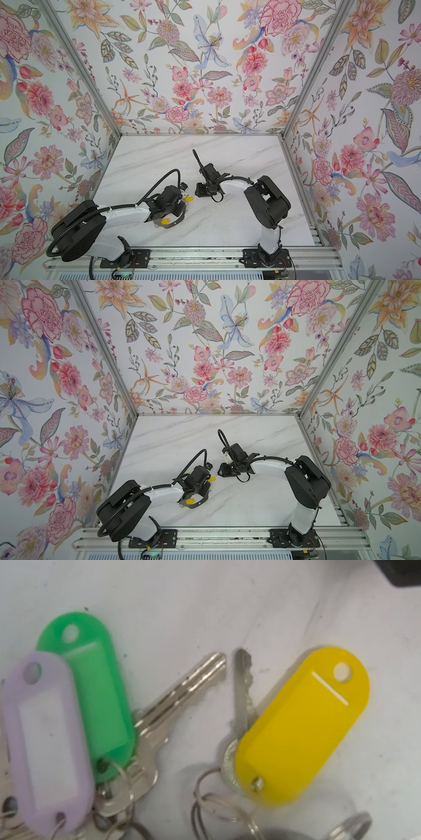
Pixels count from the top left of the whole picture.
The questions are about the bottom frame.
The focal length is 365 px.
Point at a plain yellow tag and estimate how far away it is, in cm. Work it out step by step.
Pixel: (300, 726)
Edge pixels: (250, 793), (357, 658)
Size in the image = sqrt((357 - 250)^2 + (793 - 658)^2) = 172 px
True size: about 4.8 cm
Depth = focal length * true size / size in the image = 365 * 4.8 / 172 = 10.2 cm
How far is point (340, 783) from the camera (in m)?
0.106
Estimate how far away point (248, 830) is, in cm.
10.4
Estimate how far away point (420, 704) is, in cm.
11.0
